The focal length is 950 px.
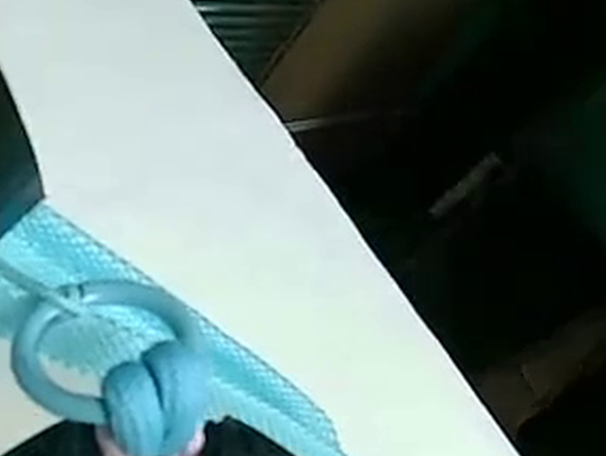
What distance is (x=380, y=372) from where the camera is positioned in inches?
20.36

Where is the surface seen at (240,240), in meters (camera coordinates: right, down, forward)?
(-0.034, 0.007, 0.520)

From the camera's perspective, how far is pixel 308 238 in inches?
21.88

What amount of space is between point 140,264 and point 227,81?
18.5cm

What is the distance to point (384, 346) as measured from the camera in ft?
1.75

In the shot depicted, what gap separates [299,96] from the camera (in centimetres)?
139.8

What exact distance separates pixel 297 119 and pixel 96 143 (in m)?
0.96

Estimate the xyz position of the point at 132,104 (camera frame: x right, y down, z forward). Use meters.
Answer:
(-0.097, -0.070, 0.541)

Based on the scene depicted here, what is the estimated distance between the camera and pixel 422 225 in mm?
1776

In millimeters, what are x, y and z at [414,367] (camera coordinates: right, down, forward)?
(62, 78, 537)

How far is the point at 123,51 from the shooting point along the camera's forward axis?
56.7cm

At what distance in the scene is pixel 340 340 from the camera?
515 mm

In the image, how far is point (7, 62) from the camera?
19.80 inches

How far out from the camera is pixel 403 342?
1.786 ft
